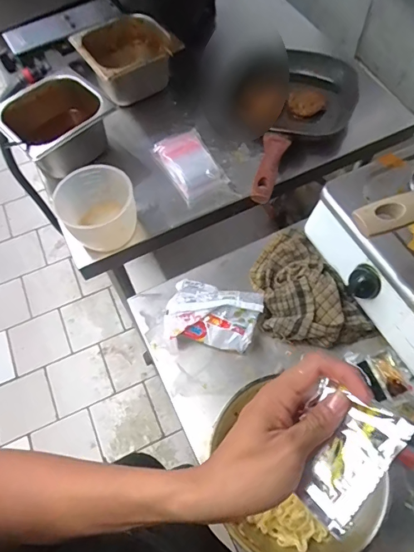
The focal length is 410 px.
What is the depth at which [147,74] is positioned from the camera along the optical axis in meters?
0.77

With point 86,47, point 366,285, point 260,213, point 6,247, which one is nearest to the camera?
point 366,285

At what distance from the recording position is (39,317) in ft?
4.83

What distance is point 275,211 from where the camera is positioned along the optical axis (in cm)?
138.7

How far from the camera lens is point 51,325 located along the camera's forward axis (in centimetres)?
149.0

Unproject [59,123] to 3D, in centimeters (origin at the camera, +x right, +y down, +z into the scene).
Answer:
(-29.1, -30.0, 80.0)

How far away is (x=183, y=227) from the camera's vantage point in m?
0.70

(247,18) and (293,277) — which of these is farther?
(247,18)

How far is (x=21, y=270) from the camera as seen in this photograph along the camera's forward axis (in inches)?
60.41

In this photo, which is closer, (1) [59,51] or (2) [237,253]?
(2) [237,253]

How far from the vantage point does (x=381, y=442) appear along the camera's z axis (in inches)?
10.95

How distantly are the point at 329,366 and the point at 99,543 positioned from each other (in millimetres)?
255

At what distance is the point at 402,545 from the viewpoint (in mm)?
474

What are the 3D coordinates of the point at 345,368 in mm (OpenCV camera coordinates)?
(101, 68, 297)

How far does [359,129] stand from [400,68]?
0.582 ft

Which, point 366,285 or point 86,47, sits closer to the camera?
point 366,285

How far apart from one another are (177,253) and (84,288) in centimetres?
38.0

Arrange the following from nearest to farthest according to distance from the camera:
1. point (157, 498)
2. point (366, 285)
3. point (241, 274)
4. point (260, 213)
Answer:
point (157, 498), point (366, 285), point (241, 274), point (260, 213)

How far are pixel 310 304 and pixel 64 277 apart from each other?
1.25 metres

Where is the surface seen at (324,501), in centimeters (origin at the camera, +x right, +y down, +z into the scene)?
(7.9, 15.2, 27.3)

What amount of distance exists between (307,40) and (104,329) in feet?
3.56

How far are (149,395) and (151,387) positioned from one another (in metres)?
0.03

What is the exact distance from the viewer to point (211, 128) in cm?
77.4
